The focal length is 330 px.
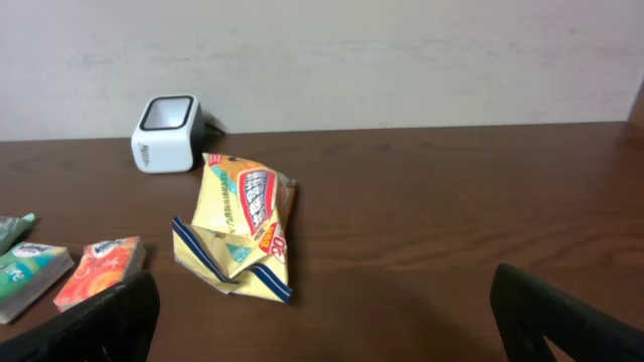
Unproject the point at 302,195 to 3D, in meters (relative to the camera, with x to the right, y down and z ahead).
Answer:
(-0.022, 0.021, 0.432)

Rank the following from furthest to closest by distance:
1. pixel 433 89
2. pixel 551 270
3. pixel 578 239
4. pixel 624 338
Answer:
pixel 433 89 > pixel 578 239 > pixel 551 270 > pixel 624 338

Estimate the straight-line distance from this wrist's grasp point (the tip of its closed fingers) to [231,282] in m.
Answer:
0.202

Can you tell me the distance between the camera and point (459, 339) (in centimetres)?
25.1

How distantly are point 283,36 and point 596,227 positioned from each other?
1.625 feet

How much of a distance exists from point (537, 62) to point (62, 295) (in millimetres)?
712

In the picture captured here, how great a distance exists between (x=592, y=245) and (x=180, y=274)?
41.6cm

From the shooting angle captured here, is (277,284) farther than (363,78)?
No

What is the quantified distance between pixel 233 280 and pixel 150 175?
0.301 m

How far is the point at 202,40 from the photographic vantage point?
538 mm

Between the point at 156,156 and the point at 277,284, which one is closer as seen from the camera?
the point at 277,284

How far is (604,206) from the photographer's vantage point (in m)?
0.382

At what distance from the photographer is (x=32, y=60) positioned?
1.836 feet

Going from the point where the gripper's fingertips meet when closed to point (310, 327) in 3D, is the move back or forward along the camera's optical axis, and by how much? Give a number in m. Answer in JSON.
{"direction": "forward", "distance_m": 0.172}

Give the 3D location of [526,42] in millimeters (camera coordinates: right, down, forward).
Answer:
(342, -225, 532)

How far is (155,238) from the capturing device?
0.371 m

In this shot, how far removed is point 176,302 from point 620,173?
1.881ft

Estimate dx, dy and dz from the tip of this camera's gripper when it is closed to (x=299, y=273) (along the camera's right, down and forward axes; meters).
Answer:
(-0.019, 0.056, 0.223)

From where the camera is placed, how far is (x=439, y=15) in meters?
0.514

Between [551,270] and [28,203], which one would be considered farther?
[28,203]

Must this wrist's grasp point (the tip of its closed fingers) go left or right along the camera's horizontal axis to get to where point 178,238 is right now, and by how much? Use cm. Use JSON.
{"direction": "left", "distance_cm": 11.5}

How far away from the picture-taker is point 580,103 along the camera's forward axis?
0.582 metres

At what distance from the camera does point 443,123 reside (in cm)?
60.6

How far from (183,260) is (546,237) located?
1.185 feet

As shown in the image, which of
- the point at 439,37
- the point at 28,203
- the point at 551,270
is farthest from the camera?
the point at 439,37

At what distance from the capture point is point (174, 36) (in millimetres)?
535

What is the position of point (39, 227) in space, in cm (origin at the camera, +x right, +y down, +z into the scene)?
(-34.4, 5.9, 39.8)
